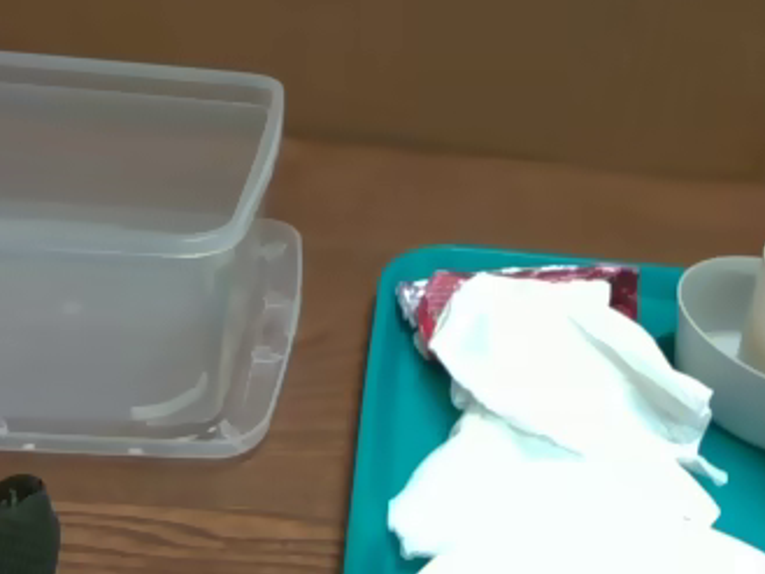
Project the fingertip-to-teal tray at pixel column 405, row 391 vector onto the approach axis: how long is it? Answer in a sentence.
It's 0.222 metres.

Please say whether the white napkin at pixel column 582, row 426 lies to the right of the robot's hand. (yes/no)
Yes.

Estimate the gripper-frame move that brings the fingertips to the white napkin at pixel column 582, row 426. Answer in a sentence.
Move the gripper 0.068 metres right, 0.134 metres down and 0.183 metres forward.

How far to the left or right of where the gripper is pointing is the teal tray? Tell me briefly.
Estimate: 0.007 metres left.

